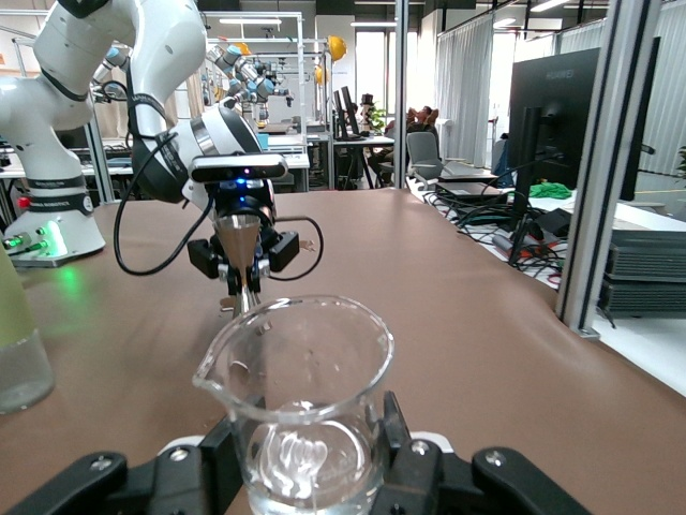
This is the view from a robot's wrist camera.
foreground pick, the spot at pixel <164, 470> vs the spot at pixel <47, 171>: the spot at pixel <164, 470>
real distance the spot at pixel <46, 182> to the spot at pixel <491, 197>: 1235 mm
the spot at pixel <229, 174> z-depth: 448 mm
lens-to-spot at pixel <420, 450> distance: 114 mm
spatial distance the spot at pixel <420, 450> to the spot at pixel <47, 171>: 1053 mm
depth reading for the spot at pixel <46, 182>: 898 mm
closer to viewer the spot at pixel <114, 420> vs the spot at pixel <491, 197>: the spot at pixel <114, 420>
